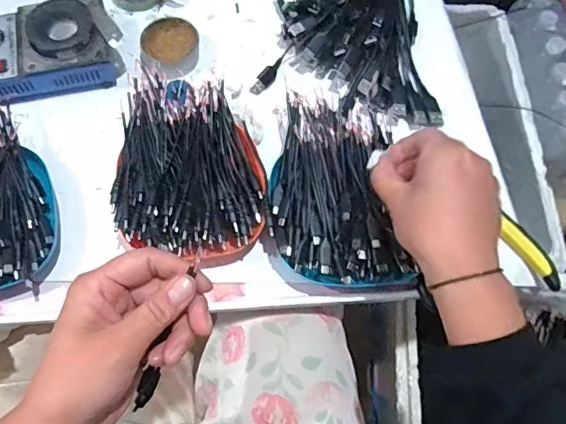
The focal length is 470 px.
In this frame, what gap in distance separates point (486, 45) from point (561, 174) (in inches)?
11.50

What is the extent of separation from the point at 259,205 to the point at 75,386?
22.8 cm

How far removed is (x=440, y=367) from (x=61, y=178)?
1.212 feet

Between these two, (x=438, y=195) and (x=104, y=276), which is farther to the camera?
(x=438, y=195)

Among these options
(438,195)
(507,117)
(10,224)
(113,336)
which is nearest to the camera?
(113,336)

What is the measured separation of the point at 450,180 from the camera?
33.8 centimetres

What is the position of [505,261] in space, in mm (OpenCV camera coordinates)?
(196, 43, 477)

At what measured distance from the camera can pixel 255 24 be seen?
1.772ft

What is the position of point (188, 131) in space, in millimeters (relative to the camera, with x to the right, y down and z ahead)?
(-91, -76, 429)

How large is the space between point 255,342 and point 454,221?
0.223 meters

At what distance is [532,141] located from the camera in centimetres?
85.4

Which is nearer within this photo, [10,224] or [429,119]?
[10,224]

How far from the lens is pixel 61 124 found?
1.521 ft

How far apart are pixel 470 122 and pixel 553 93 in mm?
485

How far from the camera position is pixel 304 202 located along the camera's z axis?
0.423 meters

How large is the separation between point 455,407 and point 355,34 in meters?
0.354

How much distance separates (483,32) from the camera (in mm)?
980

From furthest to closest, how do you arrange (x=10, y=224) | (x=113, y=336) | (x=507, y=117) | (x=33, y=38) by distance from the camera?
1. (x=507, y=117)
2. (x=33, y=38)
3. (x=10, y=224)
4. (x=113, y=336)

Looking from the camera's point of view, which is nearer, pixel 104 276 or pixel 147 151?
pixel 104 276

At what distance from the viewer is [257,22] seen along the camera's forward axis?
543 millimetres

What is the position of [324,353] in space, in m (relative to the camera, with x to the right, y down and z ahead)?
(0.034, 0.131, 0.460)

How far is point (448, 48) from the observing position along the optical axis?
549 mm

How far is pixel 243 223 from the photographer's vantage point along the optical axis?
41.1 centimetres
